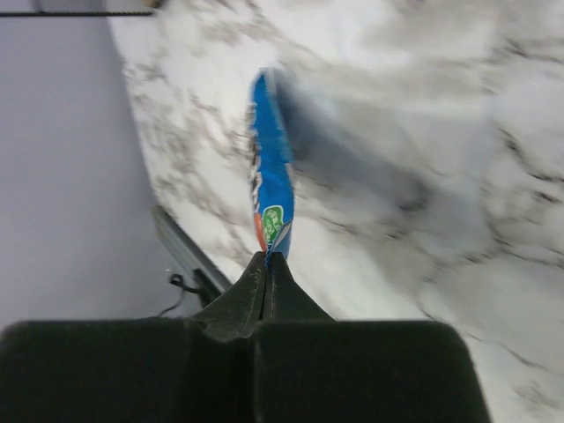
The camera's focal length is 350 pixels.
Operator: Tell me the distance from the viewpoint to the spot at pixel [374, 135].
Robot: 165 millimetres or so.
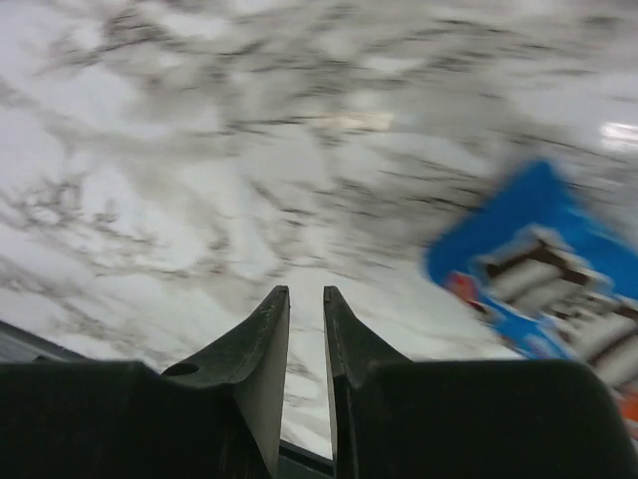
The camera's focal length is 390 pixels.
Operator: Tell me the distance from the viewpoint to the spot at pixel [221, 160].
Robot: 175 millimetres or so.
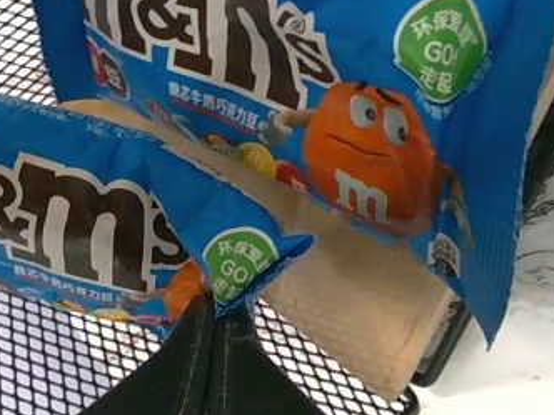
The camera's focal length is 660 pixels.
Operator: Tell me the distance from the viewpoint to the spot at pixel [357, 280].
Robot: 159 millimetres or so.
